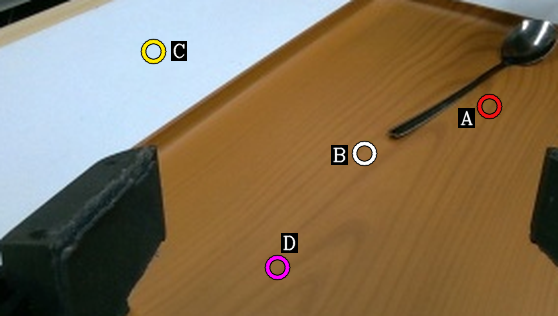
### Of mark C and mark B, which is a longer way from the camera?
mark C

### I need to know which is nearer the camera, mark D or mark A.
mark D

